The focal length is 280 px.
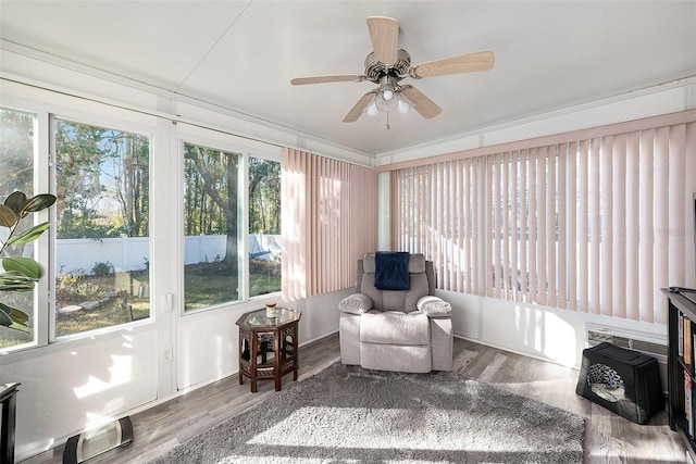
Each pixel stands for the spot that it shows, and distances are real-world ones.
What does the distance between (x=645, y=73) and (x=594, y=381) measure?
2.34 metres

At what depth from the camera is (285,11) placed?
1.43 m

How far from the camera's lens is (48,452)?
1.70m

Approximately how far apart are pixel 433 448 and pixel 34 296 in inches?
105

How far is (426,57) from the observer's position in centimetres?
181

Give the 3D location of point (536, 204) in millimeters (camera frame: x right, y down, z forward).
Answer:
(1863, -268, 2732)

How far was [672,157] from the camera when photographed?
2.13m

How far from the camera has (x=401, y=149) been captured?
3.84m

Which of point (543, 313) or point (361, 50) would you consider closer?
point (361, 50)

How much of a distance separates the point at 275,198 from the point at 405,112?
5.83 ft

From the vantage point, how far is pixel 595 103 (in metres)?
2.44

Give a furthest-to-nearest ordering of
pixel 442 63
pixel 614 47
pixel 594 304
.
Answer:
1. pixel 594 304
2. pixel 614 47
3. pixel 442 63

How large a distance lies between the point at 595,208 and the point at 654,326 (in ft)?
3.44

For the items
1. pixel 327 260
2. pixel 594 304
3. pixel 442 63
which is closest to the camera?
pixel 442 63

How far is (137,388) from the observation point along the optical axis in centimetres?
207

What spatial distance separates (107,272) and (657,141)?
171 inches

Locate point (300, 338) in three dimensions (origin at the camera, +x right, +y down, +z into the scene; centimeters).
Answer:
(-54, 123, 319)

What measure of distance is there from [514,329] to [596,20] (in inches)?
106

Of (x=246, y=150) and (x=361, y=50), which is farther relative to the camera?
(x=246, y=150)

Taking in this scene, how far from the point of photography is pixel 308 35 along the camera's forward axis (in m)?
1.60

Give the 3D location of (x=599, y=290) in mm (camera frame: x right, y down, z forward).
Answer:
(2215, 517, 2436)

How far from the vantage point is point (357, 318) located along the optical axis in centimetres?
268

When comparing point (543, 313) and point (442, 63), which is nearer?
point (442, 63)
